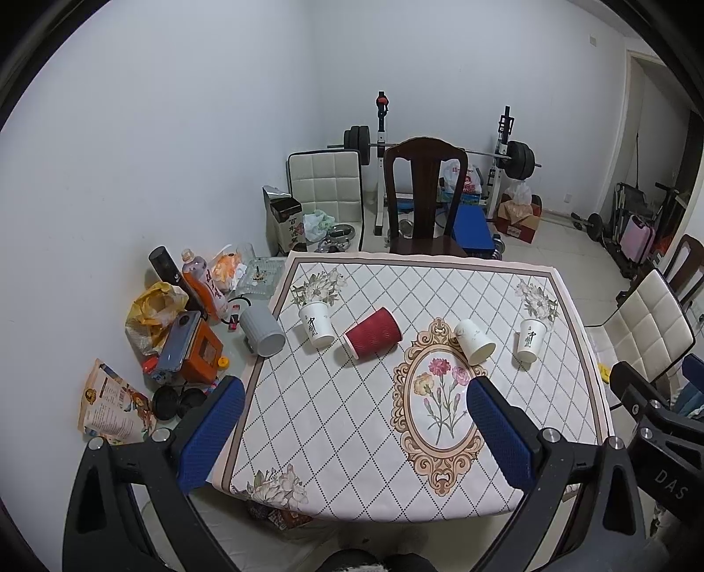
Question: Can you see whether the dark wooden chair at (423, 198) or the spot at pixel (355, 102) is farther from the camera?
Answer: The spot at pixel (355, 102)

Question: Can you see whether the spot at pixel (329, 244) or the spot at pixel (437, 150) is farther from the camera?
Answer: The spot at pixel (329, 244)

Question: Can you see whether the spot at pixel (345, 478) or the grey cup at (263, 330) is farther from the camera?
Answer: The grey cup at (263, 330)

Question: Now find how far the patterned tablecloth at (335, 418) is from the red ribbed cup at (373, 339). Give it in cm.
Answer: Approx. 17.7 centimeters

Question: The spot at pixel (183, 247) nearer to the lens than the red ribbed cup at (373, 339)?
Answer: Nope

